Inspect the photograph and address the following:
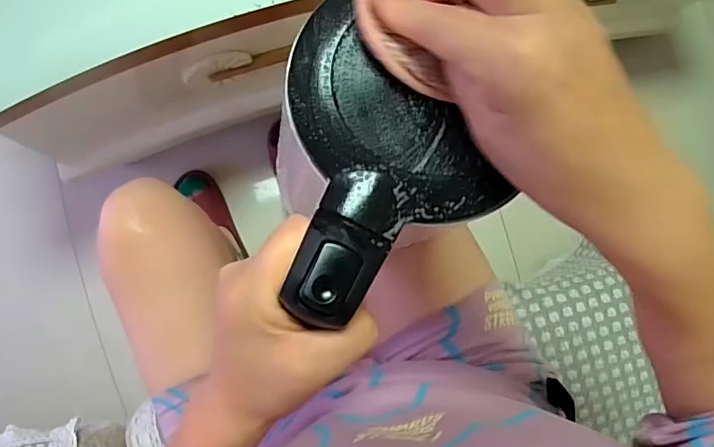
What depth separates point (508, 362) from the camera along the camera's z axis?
47.4cm

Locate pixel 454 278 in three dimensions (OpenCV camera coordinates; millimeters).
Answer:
(89, 51, 469)

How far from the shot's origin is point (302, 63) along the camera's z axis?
228 millimetres

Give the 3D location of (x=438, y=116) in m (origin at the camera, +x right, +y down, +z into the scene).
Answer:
(0.036, -0.049, 0.231)

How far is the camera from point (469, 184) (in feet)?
0.764

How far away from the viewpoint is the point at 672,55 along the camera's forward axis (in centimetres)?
90.5

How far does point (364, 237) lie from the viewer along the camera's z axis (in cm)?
22.4

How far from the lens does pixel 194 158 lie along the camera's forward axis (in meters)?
0.865

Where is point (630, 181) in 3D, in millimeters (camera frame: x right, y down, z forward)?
(105, -18, 179)

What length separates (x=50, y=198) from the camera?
0.938m

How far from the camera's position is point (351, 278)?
8.82 inches

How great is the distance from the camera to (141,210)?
43.1 centimetres
